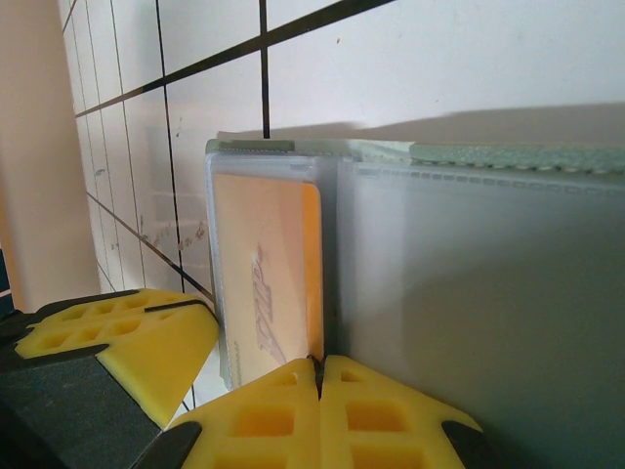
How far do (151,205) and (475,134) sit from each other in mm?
223

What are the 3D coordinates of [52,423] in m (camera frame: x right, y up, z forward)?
(-0.083, -0.059, 0.121)

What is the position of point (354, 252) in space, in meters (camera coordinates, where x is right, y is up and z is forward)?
(0.009, -0.003, 0.082)

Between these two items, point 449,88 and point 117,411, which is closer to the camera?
point 449,88

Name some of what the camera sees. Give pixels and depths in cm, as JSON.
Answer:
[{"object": "orange card", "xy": [264, 275], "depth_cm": 10.9}]

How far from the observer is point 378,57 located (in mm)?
78

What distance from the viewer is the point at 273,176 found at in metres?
0.10

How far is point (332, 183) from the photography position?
0.274 ft

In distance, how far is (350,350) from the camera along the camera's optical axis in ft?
0.29

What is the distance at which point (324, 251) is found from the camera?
87mm

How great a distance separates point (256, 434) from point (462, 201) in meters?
0.06

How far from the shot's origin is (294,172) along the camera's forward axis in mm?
90

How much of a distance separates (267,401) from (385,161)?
0.05 m

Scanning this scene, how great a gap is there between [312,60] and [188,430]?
8.4 cm

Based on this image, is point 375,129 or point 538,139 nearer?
point 538,139

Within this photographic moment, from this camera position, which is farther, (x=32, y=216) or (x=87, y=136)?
(x=32, y=216)

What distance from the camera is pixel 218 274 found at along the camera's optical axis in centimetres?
14.2

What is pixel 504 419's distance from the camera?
0.204 ft
